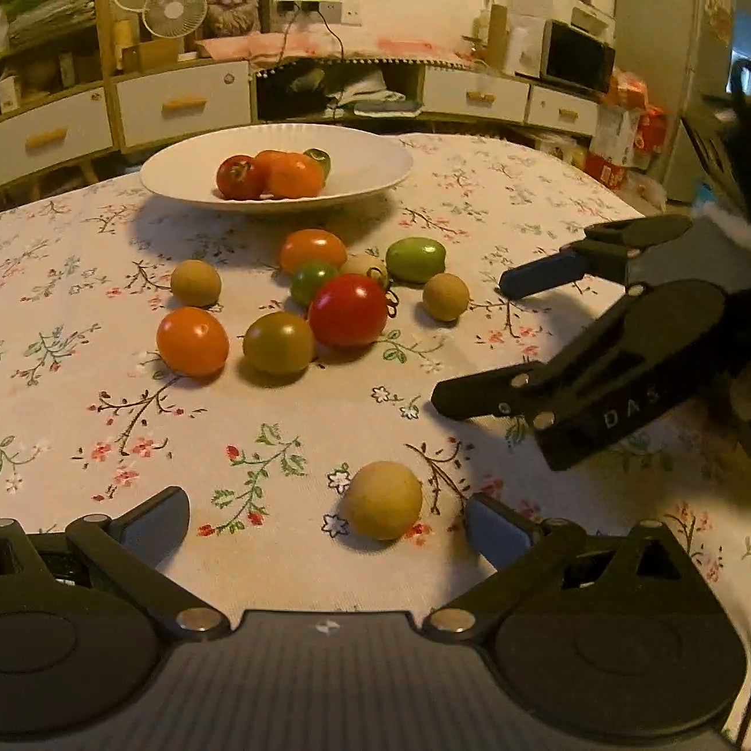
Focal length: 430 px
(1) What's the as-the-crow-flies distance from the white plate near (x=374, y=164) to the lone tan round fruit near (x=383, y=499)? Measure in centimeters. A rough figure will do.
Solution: It's about 29 cm.
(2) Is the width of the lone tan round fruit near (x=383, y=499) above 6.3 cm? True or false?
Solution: false
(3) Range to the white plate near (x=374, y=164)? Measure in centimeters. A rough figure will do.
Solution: It's roughly 32 cm from the lens.
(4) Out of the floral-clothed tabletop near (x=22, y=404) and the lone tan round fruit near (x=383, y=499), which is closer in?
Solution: It's the lone tan round fruit.
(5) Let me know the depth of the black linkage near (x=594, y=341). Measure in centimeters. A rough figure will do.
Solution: The depth is 13 cm.
